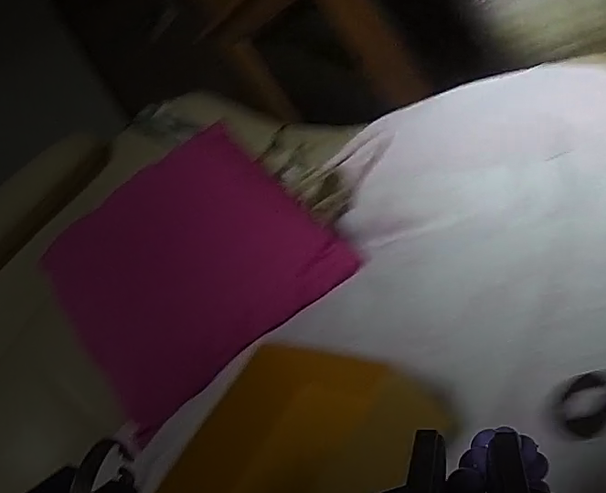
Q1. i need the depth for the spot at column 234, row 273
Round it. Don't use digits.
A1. seventy-two centimetres

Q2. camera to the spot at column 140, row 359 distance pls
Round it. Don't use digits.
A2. seventy centimetres

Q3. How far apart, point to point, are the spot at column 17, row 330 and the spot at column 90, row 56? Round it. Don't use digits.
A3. four hundred nineteen centimetres

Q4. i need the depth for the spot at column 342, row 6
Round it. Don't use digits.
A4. one hundred centimetres

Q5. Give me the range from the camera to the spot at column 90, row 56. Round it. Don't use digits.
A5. four hundred forty-three centimetres

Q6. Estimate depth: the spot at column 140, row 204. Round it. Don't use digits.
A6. eighty-one centimetres

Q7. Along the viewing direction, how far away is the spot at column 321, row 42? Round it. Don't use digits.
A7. one hundred nine centimetres

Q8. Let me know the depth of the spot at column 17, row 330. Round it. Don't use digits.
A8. eighty-nine centimetres

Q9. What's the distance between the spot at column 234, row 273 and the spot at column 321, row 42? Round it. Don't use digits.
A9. fifty-nine centimetres

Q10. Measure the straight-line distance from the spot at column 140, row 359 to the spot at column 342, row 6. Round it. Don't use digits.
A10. seventy-two centimetres

